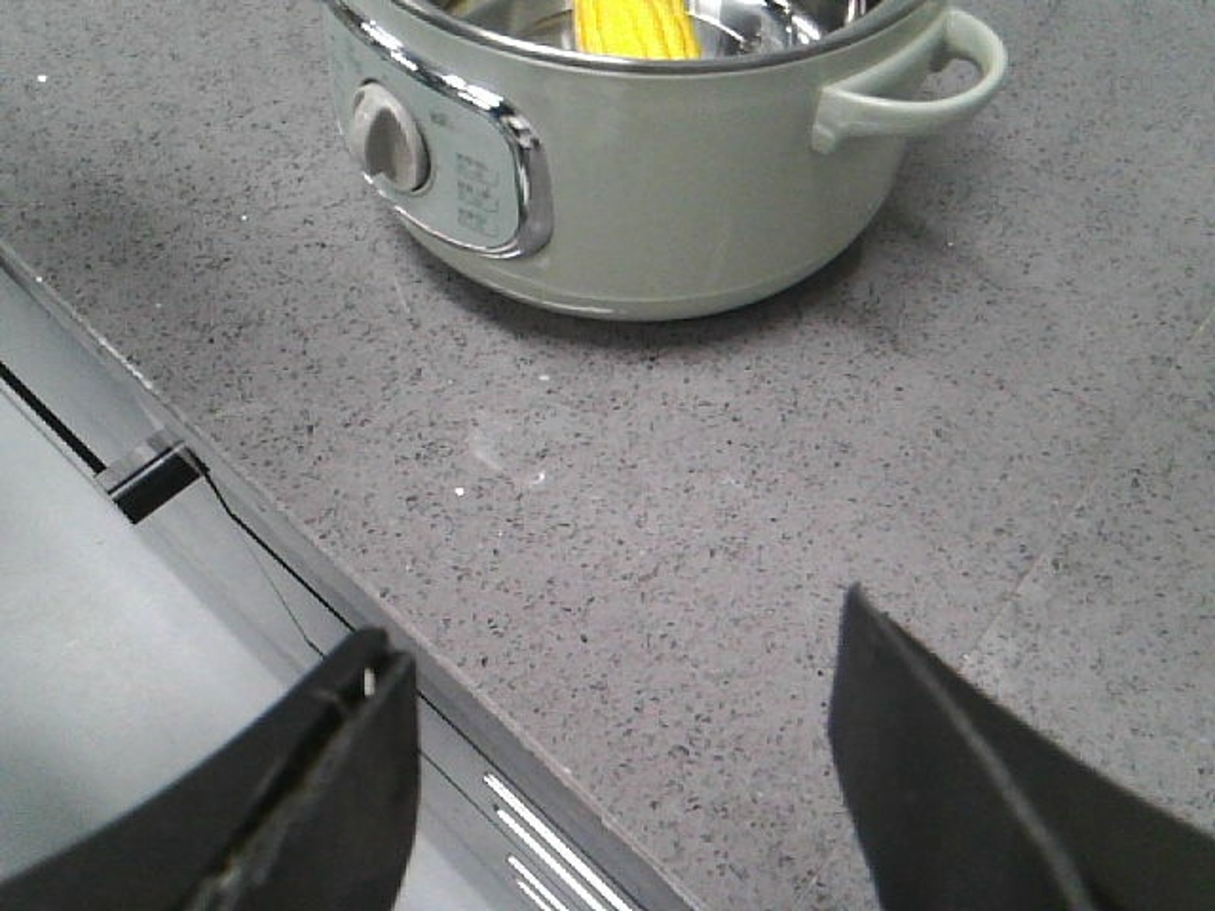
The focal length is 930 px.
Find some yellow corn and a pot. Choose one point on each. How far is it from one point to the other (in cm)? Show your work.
Yellow corn: at (621, 38), depth ≈ 37.2 cm
Pot: at (610, 188), depth ≈ 32.2 cm
Difference in the image plane ≈ 7.2 cm
Depth difference = 37.2 − 32.2 = 5.0 cm
Straight-line distance = √(difference in the image plane² + depth difference²) = √(7.2² + 5.0²) = 8.8 cm
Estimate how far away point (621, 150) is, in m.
0.310
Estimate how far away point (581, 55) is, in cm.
29.0
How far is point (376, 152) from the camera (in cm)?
33.9
